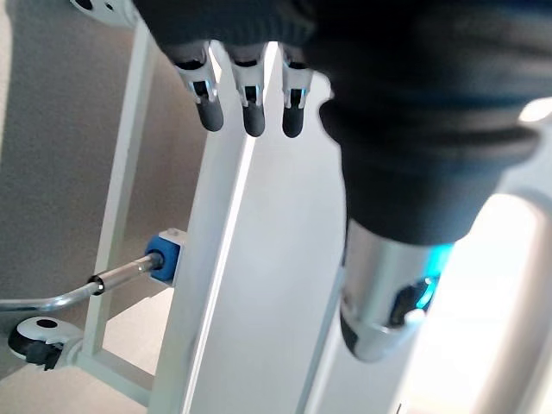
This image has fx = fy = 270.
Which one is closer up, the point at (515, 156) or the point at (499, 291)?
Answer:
point at (515, 156)
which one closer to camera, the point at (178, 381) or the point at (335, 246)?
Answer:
point at (335, 246)
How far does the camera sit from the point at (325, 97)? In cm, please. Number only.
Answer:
23.9
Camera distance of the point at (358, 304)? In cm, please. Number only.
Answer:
8.4
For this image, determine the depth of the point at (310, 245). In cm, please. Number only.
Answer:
24.3
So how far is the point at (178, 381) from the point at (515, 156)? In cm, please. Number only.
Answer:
36.5
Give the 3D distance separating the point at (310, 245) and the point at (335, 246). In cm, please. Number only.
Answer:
2.2
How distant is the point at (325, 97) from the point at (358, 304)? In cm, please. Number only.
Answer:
20.7
